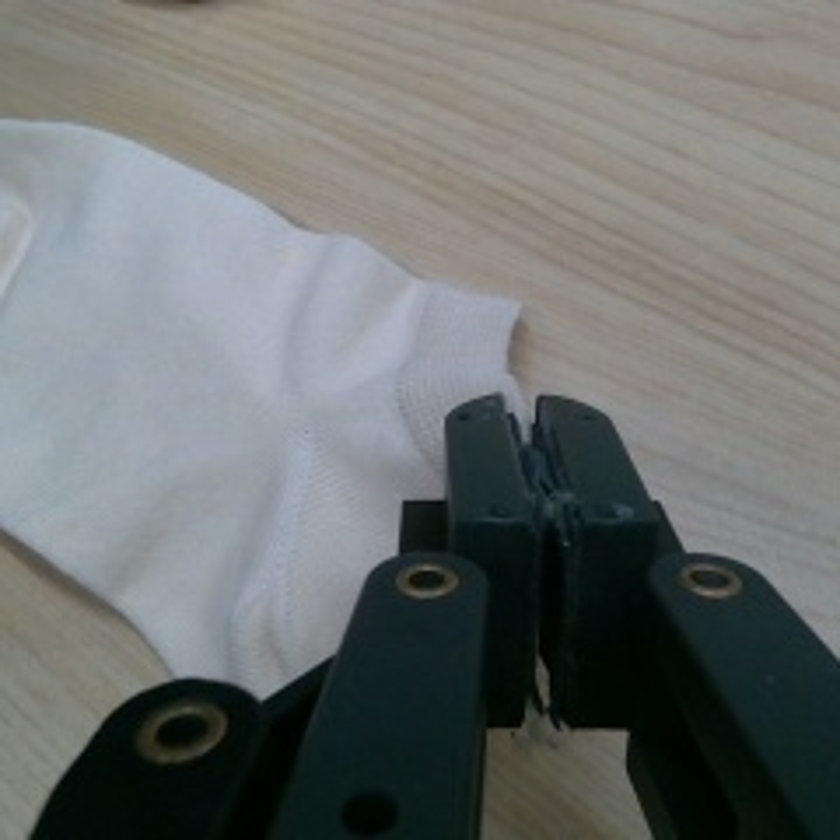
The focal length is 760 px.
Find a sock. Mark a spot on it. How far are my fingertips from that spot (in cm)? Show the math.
Where the fingertips would meet: at (520, 463), depth: about 11.2 cm
Sock: at (159, 369), depth: about 14.3 cm
Forward = object depth - fingertip depth = 14.3 - 11.2 = 3.1 cm
Right of the fingertips: about -6.6 cm
Down from the fingertips: about -1.6 cm
Total distance = sqrt(forward^2 + right^2 + down^2) = sqrt(3.1^2 + (-6.6)^2 + (-1.6)^2) = 7.5 cm
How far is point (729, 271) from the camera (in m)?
0.15
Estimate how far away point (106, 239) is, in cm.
16.5
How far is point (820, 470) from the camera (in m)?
0.13
